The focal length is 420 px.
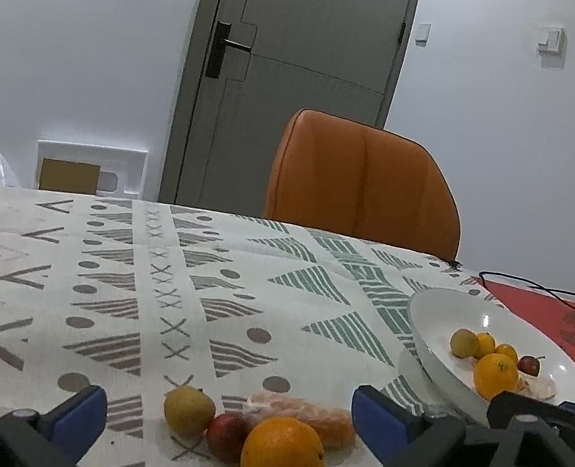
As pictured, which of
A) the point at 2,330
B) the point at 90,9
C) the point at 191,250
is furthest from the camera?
the point at 90,9

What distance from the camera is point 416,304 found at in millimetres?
352

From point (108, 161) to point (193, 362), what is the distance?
59.65 inches

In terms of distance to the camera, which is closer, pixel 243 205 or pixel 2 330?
pixel 2 330

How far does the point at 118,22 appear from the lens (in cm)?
140.1

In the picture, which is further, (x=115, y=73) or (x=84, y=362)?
(x=115, y=73)

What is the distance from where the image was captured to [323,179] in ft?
2.659

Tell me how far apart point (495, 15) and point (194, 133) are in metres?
1.254

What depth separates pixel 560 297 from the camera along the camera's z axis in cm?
72.7

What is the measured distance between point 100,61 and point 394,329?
155.1cm

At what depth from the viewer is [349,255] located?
520mm

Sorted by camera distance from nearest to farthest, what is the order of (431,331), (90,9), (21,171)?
(431,331), (90,9), (21,171)

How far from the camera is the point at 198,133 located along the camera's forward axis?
1.656 m

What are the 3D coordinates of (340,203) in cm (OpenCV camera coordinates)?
(10.8, -6.1, 85.4)

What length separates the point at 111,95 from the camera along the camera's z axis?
1502 millimetres

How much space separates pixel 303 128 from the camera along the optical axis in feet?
2.574

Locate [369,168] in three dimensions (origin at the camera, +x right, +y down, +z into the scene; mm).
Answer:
(179, -141, 891)

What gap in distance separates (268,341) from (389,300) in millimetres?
176

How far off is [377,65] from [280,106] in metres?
0.485

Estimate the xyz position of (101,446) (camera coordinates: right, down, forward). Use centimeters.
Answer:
(-9.0, 10.4, 17.2)

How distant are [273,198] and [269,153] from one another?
107.8 cm

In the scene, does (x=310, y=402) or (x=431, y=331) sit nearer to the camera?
(x=310, y=402)

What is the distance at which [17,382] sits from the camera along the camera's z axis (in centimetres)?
18.6
